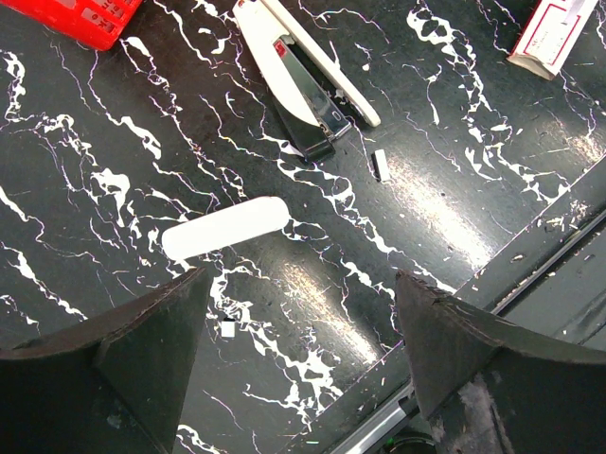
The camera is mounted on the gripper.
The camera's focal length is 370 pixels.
Measured sideways from the fingers, the position of the stapler @ (314, 122) is 9 mm right.
Measured left/right from the fingertips, the red-and-white box @ (556, 24) sits 203 mm right.
The stapler @ (314, 122) lies ahead of the gripper tips, along the gripper axis, by 181 mm.
To be level with the red-and-white box @ (556, 24), the gripper must still advance 236 mm.
